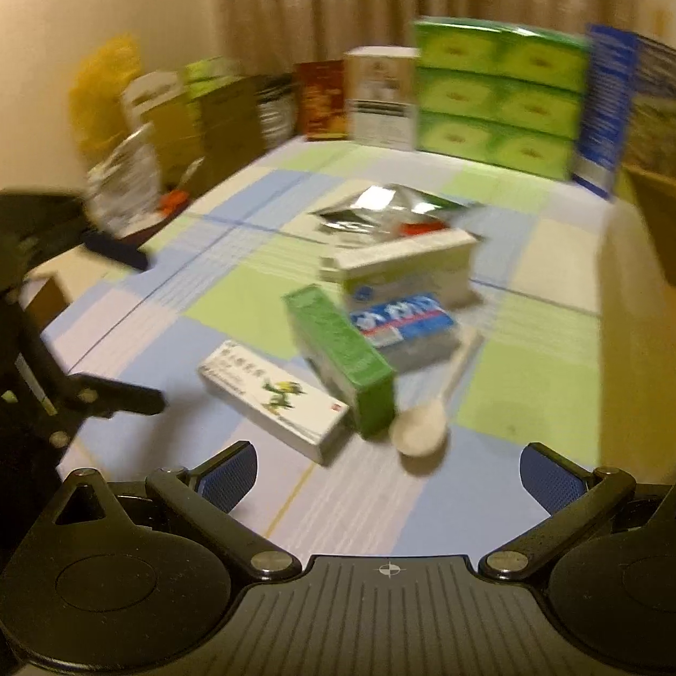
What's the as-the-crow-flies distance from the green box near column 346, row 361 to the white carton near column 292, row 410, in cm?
5.2 centimetres

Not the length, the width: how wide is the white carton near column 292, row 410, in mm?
44 millimetres

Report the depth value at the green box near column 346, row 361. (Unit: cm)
26.0 centimetres

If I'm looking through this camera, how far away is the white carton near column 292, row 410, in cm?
27.0 centimetres

